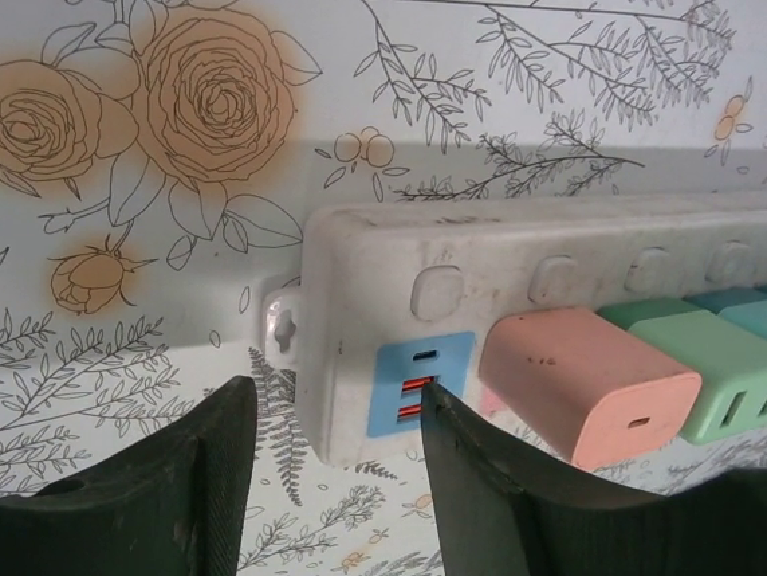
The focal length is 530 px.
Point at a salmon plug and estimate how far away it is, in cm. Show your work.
Location: (586, 383)
Edge pixels: (488, 334), (671, 438)
Size in pixels = sqrt((671 - 488)^2 + (438 - 334)^2) = 210 px
True size: about 5.9 cm
Distance = focal length * true size / size in pixels = 530 * 5.9 / 210 = 14.9 cm
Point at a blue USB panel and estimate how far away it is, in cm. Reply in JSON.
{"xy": [412, 363], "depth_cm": 15.6}
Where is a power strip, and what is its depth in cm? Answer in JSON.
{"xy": [351, 269], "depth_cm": 13.4}
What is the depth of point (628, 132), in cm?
18.7
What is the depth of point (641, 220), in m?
0.17
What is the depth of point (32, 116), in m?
0.12
